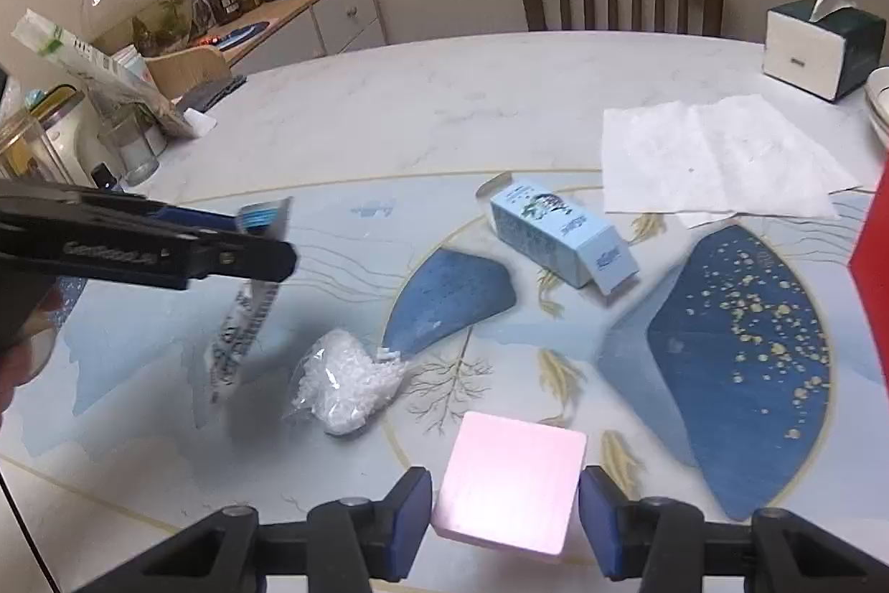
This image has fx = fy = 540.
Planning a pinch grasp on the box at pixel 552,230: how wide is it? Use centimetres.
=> 4.1
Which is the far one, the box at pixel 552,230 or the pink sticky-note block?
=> box
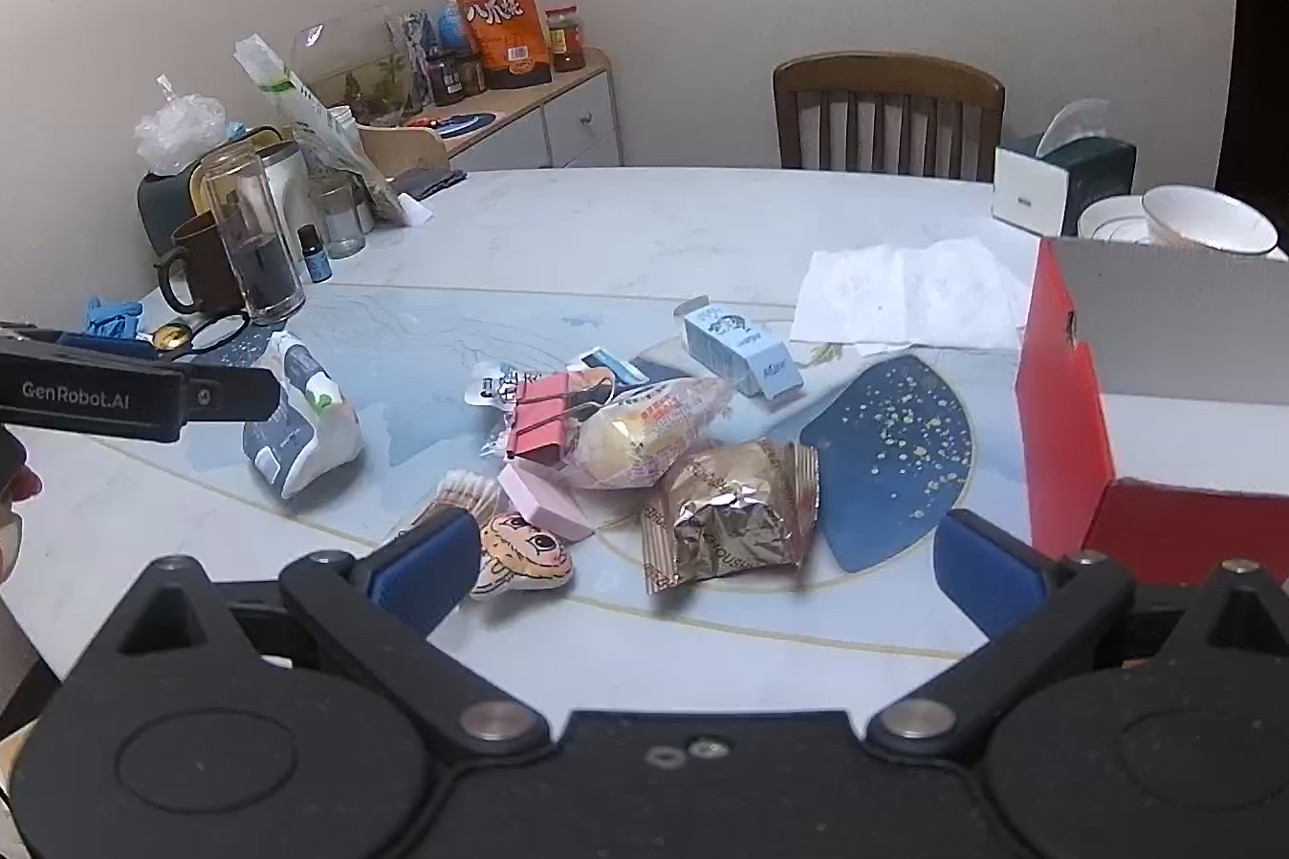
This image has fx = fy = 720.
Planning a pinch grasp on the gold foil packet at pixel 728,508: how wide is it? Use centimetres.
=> 6.2
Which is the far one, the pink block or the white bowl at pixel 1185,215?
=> white bowl
